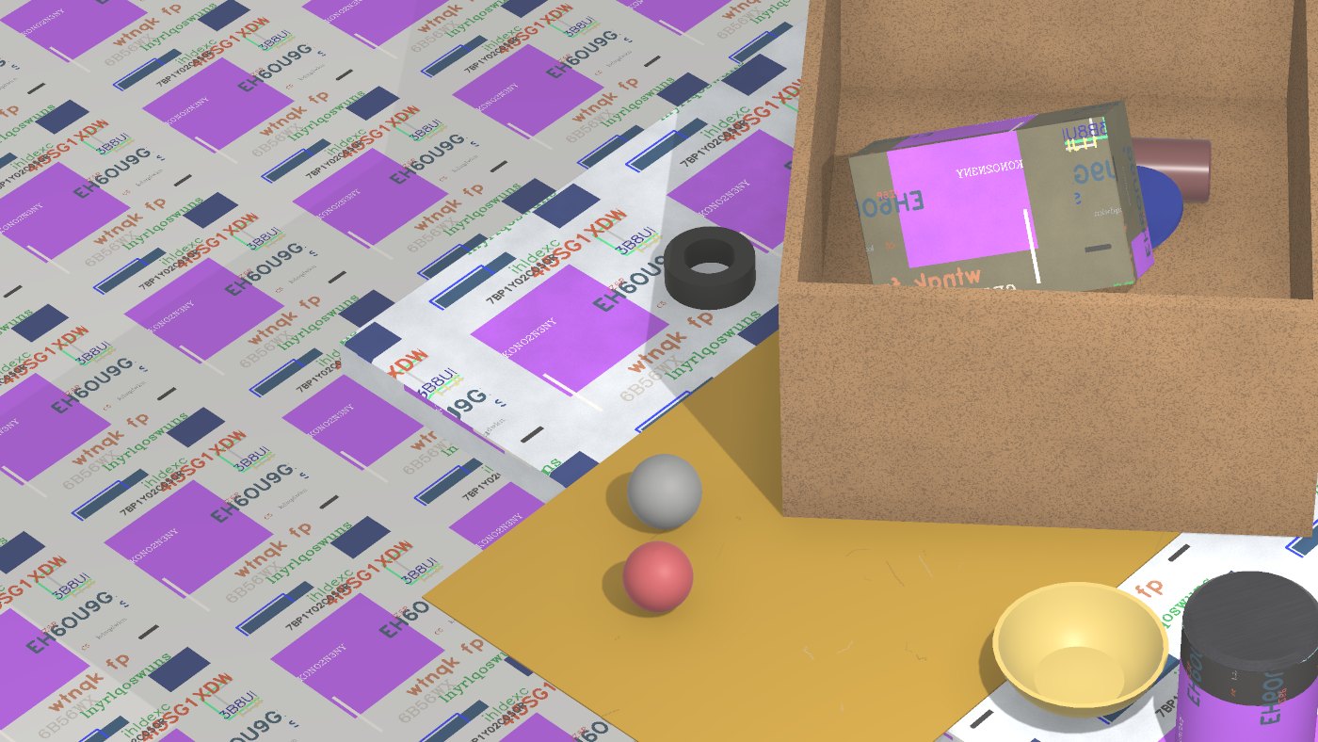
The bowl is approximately 0.1 m in width.
